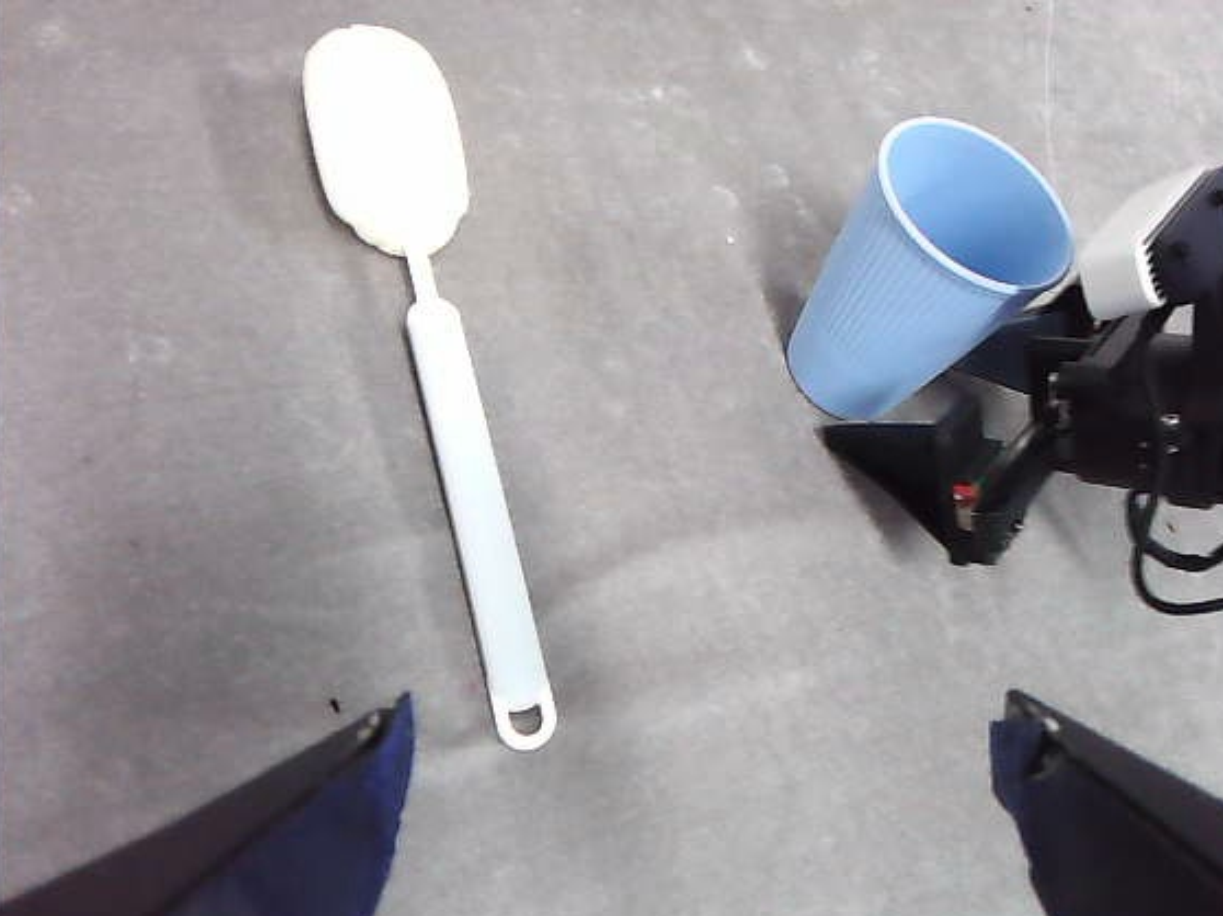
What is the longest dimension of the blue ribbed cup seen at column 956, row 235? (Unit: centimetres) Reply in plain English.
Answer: About 11.9 cm, I think.
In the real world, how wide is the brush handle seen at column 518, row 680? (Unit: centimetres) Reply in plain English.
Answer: Just about 1.8 cm.
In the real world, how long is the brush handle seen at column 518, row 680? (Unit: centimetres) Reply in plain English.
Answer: My estimate is 16.8 cm.
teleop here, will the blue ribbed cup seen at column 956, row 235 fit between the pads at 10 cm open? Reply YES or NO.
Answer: YES
